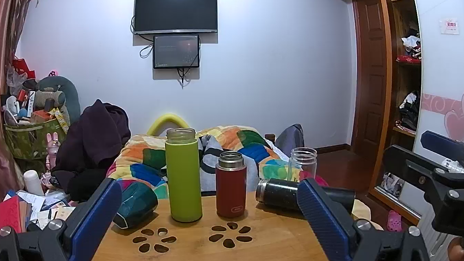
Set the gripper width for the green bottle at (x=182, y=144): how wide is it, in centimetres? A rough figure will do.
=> 6 cm.
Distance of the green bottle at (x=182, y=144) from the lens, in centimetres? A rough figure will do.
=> 36 cm.
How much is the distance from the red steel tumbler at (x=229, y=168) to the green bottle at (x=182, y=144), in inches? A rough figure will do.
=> 4 in.
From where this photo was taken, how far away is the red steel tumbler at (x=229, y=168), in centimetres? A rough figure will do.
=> 38 cm.
